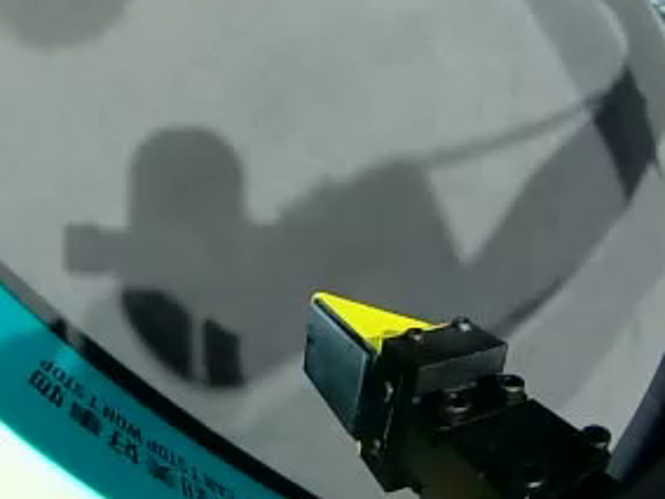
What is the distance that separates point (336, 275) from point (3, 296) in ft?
0.694

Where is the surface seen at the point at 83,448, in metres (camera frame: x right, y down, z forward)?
(-0.097, 0.092, 0.185)

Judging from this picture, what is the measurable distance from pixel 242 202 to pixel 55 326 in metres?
0.143

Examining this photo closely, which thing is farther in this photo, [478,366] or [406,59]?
[406,59]

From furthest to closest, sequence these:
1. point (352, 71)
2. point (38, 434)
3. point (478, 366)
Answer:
point (352, 71) > point (38, 434) > point (478, 366)

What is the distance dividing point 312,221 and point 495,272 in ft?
0.529

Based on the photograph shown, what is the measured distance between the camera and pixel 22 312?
9.97 inches

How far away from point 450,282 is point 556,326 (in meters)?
0.136

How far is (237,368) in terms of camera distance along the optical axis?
317 mm

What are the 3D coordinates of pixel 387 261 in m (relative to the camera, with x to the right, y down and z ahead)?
(0.039, 0.009, 0.348)

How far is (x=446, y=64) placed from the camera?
358 millimetres

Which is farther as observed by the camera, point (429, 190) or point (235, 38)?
point (429, 190)

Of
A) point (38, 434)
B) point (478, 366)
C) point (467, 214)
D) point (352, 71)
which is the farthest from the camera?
point (467, 214)

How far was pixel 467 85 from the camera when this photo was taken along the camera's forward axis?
0.365m

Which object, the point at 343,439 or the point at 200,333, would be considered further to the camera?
the point at 343,439

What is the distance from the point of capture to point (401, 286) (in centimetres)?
35.4

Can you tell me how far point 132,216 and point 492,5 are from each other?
1.094 ft

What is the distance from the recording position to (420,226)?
356 millimetres

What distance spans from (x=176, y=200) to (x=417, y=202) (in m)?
0.169

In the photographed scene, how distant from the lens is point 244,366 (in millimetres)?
319

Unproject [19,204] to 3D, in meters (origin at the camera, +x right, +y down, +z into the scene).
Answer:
(-0.190, -0.021, 0.261)

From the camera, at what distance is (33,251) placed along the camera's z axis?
0.266 meters

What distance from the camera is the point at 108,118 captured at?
0.276 meters
